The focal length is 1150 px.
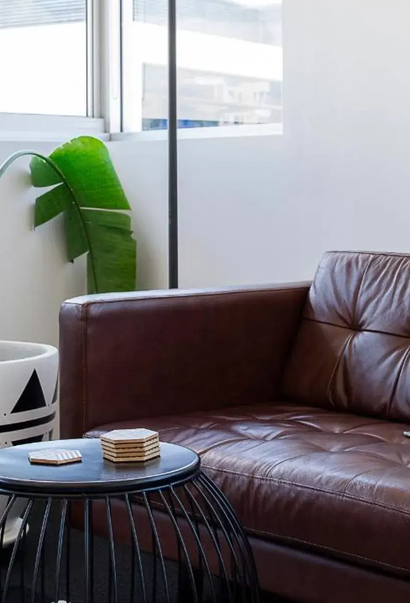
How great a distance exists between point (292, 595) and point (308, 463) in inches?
9.1

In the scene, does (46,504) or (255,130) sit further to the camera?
(255,130)

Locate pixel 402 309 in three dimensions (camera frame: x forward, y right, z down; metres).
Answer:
(2.67, 0.46, 0.02)

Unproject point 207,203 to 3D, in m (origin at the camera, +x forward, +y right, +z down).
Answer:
(3.62, 0.01, -0.31)

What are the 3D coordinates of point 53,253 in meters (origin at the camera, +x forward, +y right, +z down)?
(3.83, -0.50, -0.16)

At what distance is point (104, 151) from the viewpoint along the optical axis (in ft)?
11.9

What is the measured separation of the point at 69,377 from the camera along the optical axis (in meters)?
2.60

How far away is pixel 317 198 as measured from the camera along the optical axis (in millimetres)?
3304

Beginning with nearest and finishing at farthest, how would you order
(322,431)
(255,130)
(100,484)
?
(100,484) < (322,431) < (255,130)

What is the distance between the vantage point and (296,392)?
2821 millimetres

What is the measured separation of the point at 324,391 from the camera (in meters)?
2.75

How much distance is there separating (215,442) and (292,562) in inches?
13.1

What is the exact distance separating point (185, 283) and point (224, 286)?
350 mm

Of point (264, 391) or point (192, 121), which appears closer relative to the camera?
point (264, 391)

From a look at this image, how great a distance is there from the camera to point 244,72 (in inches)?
142

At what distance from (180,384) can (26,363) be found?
1.42 ft

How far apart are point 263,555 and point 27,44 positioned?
7.66 ft

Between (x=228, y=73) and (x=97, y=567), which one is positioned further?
(x=228, y=73)

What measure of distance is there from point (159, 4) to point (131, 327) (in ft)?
5.69

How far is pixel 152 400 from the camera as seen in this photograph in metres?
2.65

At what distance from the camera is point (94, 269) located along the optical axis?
366 cm

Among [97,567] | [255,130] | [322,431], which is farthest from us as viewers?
[255,130]

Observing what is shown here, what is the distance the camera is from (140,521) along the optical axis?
2383 mm
